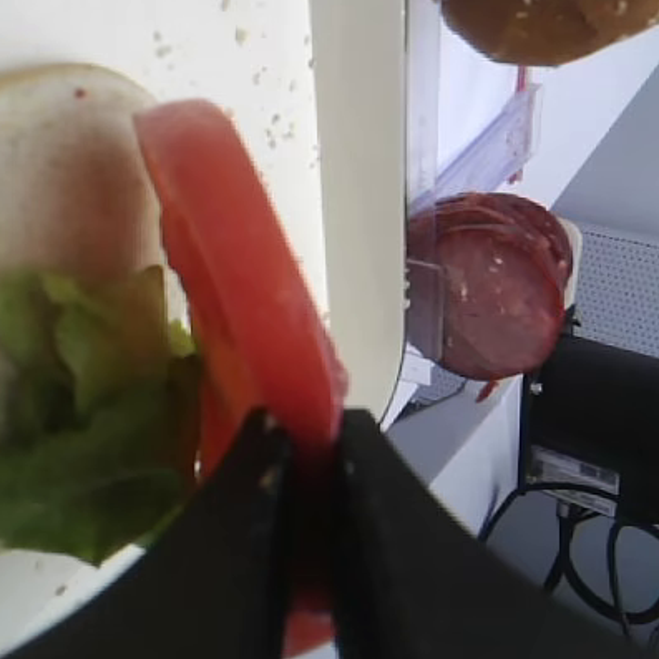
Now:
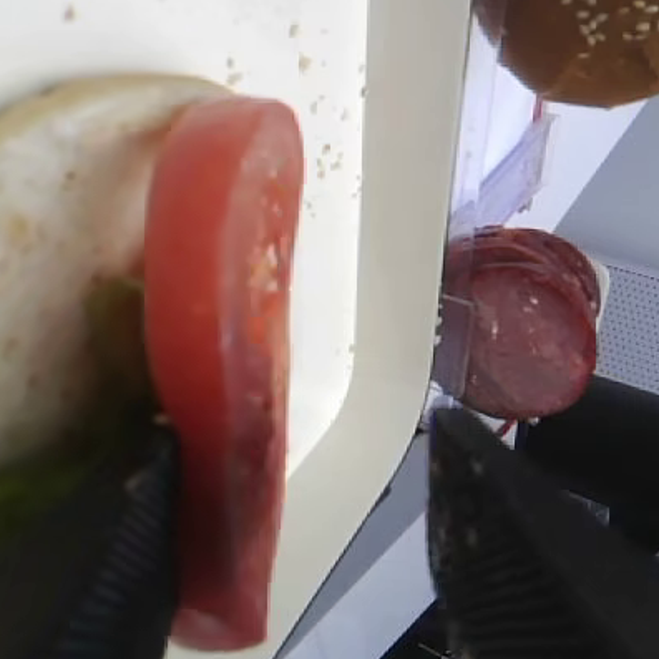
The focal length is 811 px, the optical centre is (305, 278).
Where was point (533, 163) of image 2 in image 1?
[519, 133]
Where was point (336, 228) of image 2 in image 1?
[295, 197]
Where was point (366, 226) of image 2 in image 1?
[328, 195]
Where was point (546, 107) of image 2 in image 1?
[530, 77]
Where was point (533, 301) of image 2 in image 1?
[498, 261]
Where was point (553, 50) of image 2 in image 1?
[493, 11]
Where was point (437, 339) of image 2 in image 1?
[407, 303]
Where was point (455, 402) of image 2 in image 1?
[434, 366]
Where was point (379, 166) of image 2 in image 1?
[334, 135]
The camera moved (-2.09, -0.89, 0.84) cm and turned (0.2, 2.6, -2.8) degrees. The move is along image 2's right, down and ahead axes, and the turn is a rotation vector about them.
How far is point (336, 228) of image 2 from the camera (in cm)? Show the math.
Match in image 1: (295, 197)
Lens distortion: small
With the camera's turn undone = (295, 197) rotated by (-0.2, -2.6, 2.8) degrees = (262, 198)
Disparity in x = 262 − 336 = -74 px
Pixels from centre = 262 − 305 = -43 px
Depth = (focal length × move right − pixels from centre × move ahead) ÷ disparity = (811 × (-2.09) − (-43) × 0.84) ÷ (-74) = (-1694.99 − (-36.12)) ÷ (-74) = -1658.87 ÷ (-74) = 22.4 cm
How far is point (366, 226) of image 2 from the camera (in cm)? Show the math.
Match in image 1: (328, 195)
Lens distortion: small
With the camera's turn undone = (328, 195) rotated by (-0.2, -2.6, 2.8) degrees = (295, 198)
Disparity in x = 295 − 366 = -71 px
Pixels from centre = 295 − 305 = -10 px
Depth = (focal length × move right − pixels from centre × move ahead) ÷ disparity = (811 × (-2.09) − (-10) × 0.84) ÷ (-71) = (-1694.99 − (-8.4)) ÷ (-71) = -1686.59 ÷ (-71) = 23.8 cm
